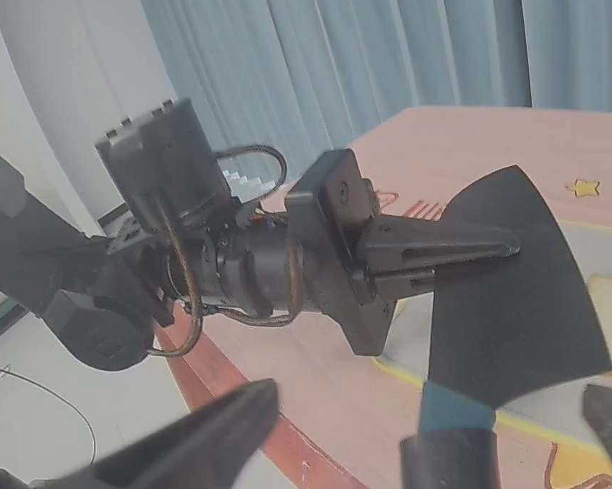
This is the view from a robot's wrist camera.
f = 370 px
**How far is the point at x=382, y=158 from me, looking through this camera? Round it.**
~55 cm

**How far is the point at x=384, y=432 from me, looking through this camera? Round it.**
~22 cm

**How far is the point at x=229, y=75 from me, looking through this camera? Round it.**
~221 cm

